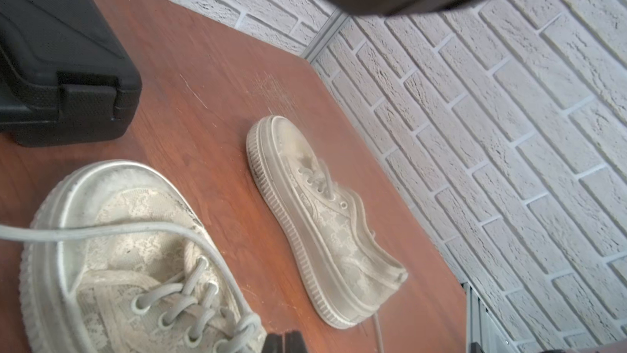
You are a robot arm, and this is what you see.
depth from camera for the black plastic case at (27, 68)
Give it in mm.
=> 138mm
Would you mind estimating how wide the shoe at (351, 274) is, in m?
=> 0.087m
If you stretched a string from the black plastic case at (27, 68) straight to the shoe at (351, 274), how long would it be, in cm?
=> 25.9cm
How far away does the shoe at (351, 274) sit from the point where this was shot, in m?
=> 0.240m
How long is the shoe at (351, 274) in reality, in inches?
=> 9.0in
